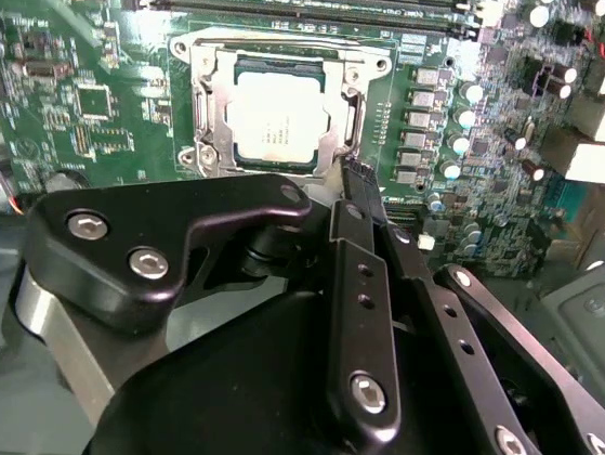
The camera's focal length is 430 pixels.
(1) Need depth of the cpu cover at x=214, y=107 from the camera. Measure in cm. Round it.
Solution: 21 cm.
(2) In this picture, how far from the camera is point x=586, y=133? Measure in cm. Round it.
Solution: 19 cm.
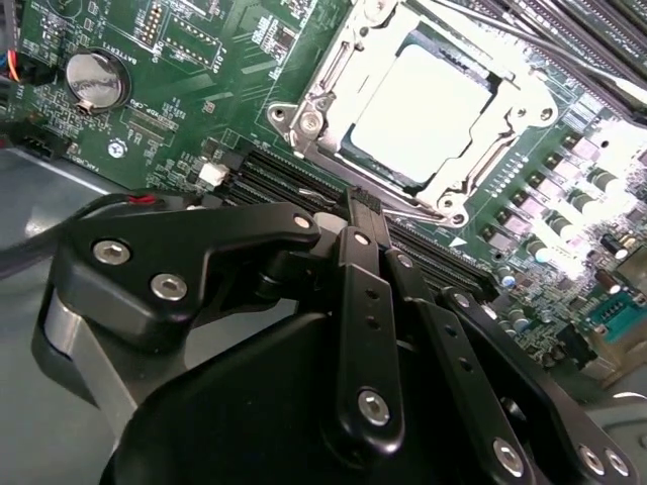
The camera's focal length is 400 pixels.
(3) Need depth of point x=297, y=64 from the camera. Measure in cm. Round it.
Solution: 15 cm.
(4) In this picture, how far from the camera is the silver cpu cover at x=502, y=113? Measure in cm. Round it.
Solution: 16 cm.
